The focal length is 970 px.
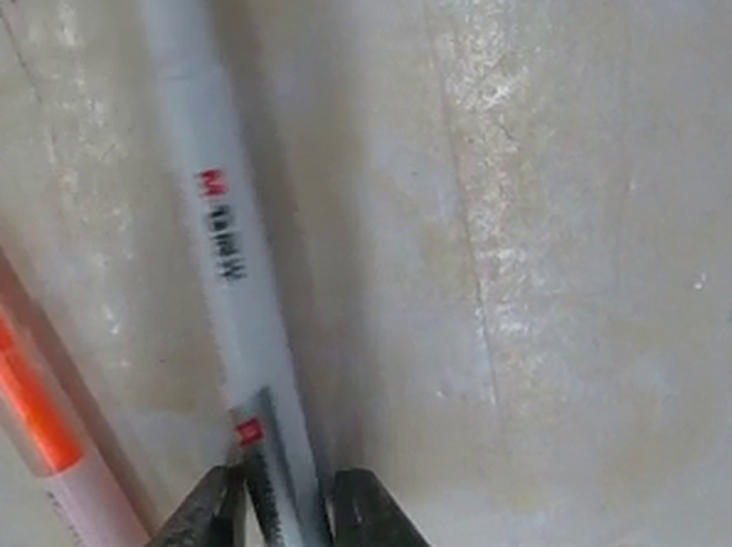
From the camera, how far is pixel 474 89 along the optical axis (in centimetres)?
12.9

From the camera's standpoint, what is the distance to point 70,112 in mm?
124

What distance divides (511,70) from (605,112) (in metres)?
0.014

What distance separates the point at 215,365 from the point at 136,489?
2.6 centimetres

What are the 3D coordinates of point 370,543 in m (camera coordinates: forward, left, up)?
(0.102, 0.000, -0.029)

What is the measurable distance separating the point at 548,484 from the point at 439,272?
4.2 cm

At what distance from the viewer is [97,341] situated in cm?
13.8

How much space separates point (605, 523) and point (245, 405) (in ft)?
0.212

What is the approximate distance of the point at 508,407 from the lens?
5.84 inches

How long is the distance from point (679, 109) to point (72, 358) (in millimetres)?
91

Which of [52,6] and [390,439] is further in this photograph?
[390,439]

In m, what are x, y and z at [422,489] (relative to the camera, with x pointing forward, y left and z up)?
(0.153, -0.009, -0.034)

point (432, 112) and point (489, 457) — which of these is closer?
point (432, 112)

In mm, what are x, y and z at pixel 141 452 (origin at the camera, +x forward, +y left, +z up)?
(146, 35, -27)

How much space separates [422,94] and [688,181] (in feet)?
0.129

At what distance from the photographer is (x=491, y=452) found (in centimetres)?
15.1

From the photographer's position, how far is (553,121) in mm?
131

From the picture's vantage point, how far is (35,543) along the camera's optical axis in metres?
0.151

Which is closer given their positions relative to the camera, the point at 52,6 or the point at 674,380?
the point at 52,6

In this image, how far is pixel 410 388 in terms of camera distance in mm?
145

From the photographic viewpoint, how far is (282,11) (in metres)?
0.123
